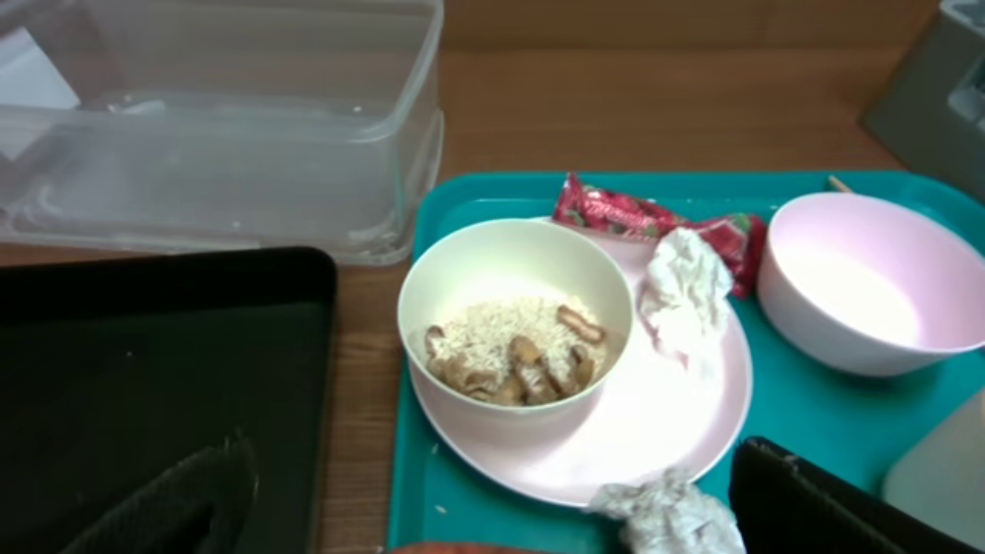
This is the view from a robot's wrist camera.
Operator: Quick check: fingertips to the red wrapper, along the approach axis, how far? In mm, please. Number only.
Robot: 219
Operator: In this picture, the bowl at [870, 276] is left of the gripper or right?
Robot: right
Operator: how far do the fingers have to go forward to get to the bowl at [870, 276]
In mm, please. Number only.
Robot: 221
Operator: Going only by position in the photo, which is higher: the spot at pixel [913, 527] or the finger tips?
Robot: the finger tips
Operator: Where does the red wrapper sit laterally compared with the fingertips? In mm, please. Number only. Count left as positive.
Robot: -60
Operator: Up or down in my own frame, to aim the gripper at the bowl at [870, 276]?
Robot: down
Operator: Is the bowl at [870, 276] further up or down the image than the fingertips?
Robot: up
